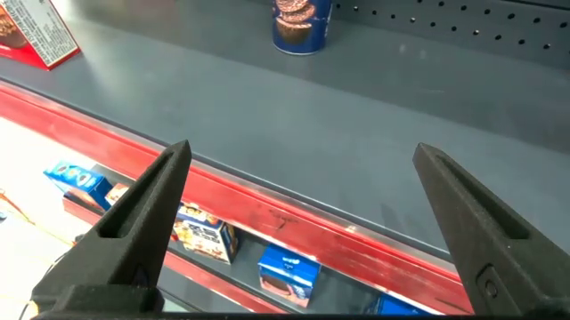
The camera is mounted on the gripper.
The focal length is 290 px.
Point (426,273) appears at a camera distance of twenty centimetres.
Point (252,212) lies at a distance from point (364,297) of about thirty-six centimetres.
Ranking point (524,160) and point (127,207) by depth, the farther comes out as point (524,160).
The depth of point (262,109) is twenty-nine centimetres.
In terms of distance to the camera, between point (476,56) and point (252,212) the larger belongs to point (476,56).
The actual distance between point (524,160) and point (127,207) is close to thirty-one centimetres.
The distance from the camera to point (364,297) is fifty centimetres.
